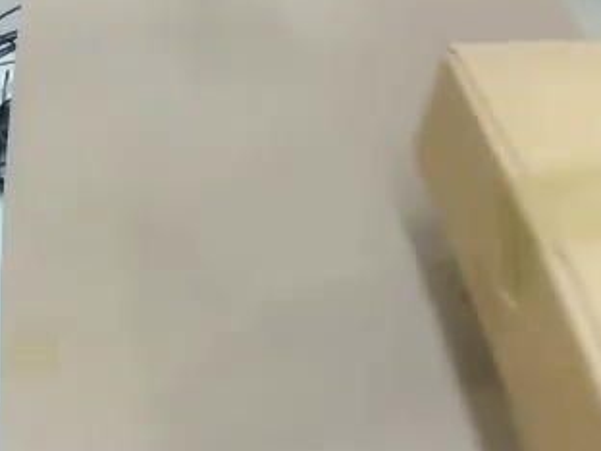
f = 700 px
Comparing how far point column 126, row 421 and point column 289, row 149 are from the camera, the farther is point column 289, row 149.
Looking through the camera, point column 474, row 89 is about 16.2 in away.
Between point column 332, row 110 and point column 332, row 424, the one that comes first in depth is point column 332, row 424.
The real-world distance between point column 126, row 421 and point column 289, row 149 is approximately 10.3 in.
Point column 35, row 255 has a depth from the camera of 20.2 in.
